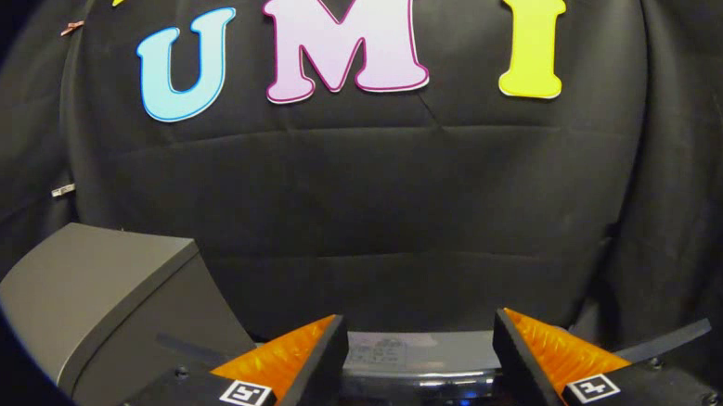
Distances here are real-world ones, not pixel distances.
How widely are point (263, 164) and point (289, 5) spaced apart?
43.5 cm

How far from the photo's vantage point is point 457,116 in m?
0.576

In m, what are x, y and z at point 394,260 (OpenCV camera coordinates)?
(0.081, 0.166, 0.744)

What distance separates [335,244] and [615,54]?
90.6 centimetres

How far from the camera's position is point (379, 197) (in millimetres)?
681

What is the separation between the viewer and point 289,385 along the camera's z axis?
8.3cm

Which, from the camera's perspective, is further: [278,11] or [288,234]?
[288,234]

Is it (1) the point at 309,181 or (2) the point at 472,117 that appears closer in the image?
(2) the point at 472,117

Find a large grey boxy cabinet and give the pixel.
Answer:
(97, 297)

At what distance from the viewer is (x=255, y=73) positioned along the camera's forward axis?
59.6 cm

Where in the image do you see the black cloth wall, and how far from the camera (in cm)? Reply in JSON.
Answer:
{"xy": [413, 222], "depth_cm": 69.5}

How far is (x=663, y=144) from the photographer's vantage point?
41.8cm

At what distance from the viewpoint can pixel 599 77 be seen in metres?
0.468

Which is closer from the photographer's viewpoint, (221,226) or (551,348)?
(551,348)

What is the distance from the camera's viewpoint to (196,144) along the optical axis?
682 mm

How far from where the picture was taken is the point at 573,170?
57.9 cm

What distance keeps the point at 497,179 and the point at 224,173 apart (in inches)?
26.27

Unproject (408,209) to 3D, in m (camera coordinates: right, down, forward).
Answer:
(0.108, 0.016, 0.682)

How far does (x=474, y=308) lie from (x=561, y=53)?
2.688ft
